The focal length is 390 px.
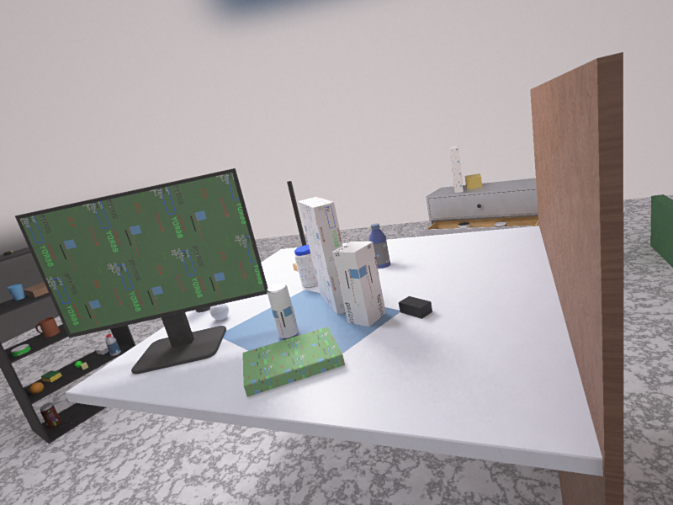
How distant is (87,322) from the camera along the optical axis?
3.323ft

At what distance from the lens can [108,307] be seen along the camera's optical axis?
1006mm

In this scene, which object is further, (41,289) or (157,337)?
(41,289)

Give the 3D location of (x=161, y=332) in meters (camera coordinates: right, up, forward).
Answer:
(-0.540, -0.247, 1.203)

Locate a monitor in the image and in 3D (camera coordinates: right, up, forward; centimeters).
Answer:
(150, 261), at (-46.8, -2.2, 98.2)

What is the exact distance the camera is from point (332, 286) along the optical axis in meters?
1.04

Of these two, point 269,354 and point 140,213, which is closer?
point 269,354

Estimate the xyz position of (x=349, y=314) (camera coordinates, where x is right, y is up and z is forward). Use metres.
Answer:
(0.033, -0.157, 0.991)

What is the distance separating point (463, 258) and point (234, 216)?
74.0cm

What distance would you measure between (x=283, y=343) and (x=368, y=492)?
1016 mm

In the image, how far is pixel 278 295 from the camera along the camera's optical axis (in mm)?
955

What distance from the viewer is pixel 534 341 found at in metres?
0.77

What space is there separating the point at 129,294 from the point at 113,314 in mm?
74

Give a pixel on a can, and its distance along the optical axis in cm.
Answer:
[283,310], 96.6 cm

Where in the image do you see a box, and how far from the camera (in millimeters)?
(323, 247), 1010 millimeters

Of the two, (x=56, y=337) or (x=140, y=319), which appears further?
(x=56, y=337)

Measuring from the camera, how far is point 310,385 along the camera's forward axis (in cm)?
78.3

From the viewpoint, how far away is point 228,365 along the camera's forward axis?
924mm

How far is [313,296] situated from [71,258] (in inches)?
25.55

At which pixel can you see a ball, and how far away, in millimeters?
[219, 311], 1173 millimeters

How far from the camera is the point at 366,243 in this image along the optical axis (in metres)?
0.96
